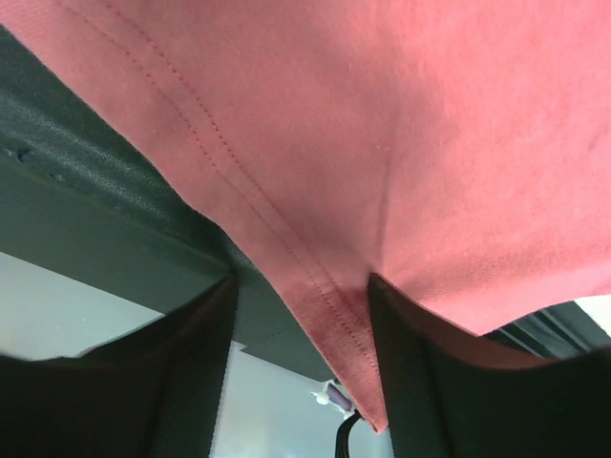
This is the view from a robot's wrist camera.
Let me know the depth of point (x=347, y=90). It's about 0.093 m away.
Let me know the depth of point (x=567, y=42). It's about 0.085 m away.
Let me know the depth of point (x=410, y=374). It's about 0.087 m away.
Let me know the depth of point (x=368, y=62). It's about 0.087 m away.
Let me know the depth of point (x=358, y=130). It's about 0.101 m away.
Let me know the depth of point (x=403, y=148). It's about 0.106 m away.
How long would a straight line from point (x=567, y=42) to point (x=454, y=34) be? roughly 0.027 m
